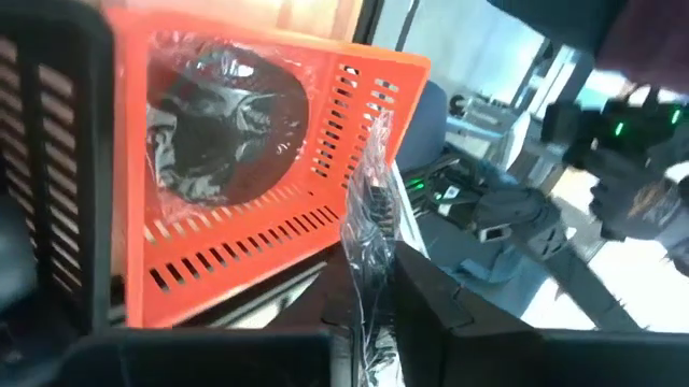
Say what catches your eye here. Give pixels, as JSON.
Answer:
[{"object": "clear packet", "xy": [370, 282]}]

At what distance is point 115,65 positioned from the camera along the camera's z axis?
0.255ft

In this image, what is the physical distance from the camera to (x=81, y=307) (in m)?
0.112

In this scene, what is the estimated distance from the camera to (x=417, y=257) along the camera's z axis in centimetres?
9.2

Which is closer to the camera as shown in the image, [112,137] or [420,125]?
[112,137]

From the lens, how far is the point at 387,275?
0.302ft

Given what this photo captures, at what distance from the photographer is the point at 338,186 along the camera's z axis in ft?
0.744

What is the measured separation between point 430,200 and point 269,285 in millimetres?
245

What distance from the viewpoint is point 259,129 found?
0.178m

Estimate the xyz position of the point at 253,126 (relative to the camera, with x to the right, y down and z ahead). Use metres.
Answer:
(-0.046, -0.035, 0.174)

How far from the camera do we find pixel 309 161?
0.224m

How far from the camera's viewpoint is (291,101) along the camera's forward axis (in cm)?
18.8

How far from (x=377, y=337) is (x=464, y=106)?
291.1 centimetres

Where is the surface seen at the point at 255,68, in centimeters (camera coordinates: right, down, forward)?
(-4.2, -6.0, 16.2)

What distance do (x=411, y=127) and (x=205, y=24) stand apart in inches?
41.31

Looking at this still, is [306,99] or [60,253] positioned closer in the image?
[60,253]

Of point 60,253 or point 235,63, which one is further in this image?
point 235,63
